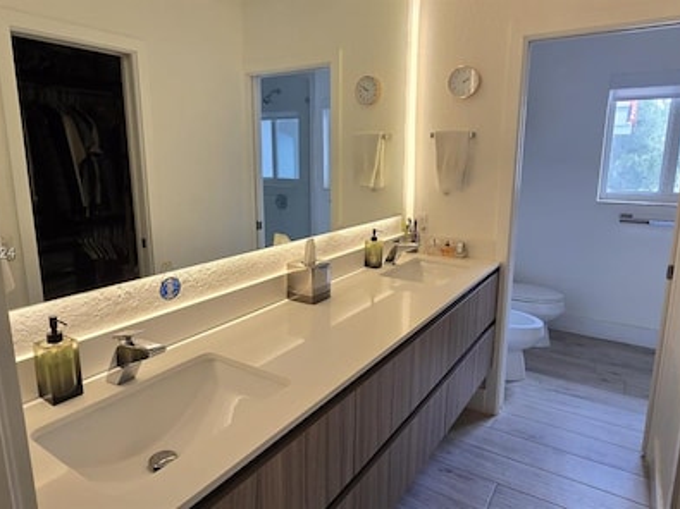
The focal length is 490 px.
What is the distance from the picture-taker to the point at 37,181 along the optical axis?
1129mm

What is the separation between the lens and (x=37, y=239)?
1.15 meters

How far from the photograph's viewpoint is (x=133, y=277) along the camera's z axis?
1.35 m

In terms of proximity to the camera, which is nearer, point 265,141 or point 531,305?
point 265,141

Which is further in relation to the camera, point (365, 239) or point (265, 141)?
point (365, 239)

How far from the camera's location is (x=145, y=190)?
53.9 inches

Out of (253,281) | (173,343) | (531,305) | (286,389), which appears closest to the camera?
(286,389)

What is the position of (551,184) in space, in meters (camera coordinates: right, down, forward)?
(1.63, -0.53, 3.72)

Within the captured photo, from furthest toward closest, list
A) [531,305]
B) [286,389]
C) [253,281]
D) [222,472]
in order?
[531,305]
[253,281]
[286,389]
[222,472]

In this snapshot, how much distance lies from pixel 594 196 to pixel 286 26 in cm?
276

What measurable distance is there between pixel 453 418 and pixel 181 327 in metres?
1.32

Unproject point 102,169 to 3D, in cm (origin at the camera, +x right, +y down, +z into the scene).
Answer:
(-61, -22, 126)

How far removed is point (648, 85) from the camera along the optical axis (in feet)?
10.6

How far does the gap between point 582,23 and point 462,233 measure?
43.1 inches

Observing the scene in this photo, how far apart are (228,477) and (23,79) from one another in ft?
3.12

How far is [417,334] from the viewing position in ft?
5.40

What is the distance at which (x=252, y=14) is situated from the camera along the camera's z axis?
1618 mm

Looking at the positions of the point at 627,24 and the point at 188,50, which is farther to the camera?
the point at 627,24

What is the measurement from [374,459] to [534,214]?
2.92 meters

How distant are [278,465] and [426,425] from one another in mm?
975

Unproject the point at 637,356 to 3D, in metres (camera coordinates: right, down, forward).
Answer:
(2.11, 0.73, 3.41)

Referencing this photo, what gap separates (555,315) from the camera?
346 cm

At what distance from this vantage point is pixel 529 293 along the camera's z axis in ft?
11.7
